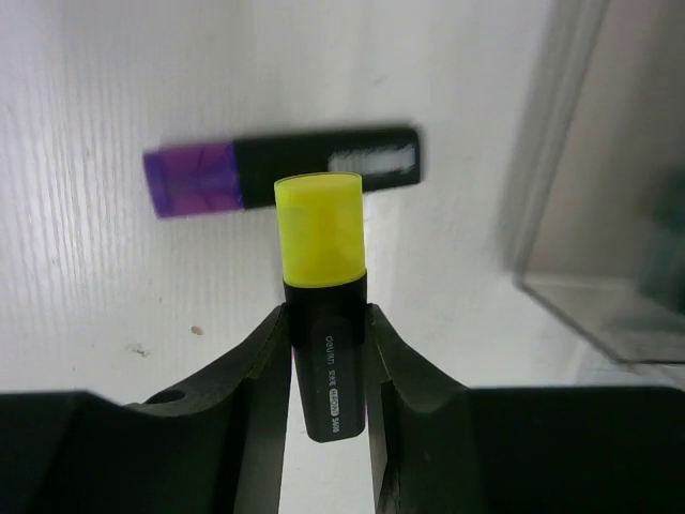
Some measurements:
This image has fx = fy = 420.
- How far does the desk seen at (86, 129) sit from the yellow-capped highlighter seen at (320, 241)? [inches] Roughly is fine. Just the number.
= 4
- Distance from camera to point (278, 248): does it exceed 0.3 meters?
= nope
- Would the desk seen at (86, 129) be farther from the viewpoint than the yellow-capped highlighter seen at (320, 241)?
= yep
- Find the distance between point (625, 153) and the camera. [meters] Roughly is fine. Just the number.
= 0.20
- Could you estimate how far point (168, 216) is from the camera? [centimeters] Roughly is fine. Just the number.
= 16
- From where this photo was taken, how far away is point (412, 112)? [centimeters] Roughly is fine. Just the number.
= 17
